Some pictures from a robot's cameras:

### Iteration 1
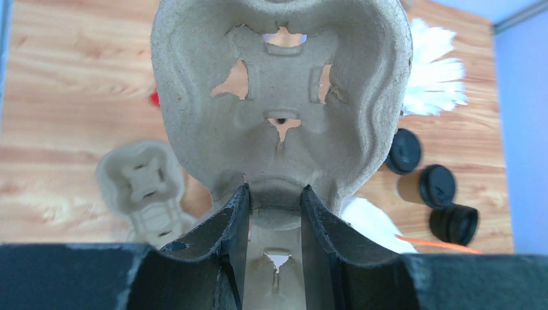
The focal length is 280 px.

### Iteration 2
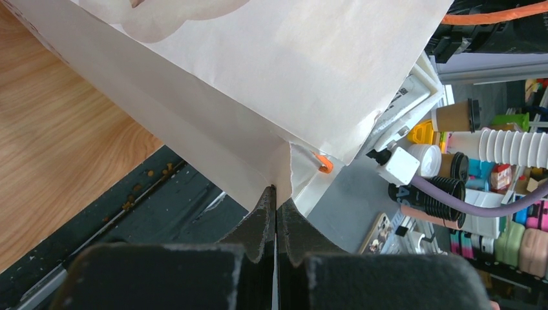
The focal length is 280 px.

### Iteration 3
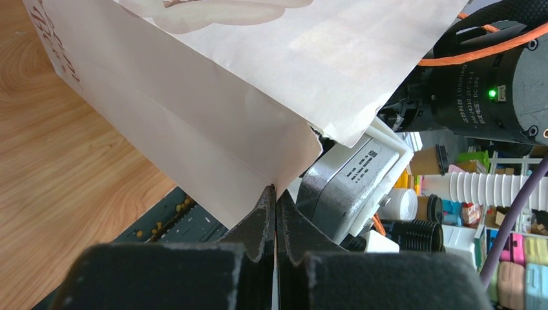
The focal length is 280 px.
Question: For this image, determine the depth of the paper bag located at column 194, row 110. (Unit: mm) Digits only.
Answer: 146

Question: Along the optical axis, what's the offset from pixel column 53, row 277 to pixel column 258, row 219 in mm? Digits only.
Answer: -159

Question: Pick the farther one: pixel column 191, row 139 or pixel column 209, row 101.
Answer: pixel column 191, row 139

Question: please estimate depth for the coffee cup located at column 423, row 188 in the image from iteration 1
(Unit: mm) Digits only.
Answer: 537

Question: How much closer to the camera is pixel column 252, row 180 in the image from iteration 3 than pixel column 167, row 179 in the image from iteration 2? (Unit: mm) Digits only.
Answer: 184

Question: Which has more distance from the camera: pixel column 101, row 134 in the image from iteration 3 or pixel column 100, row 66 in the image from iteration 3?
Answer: pixel column 101, row 134 in the image from iteration 3

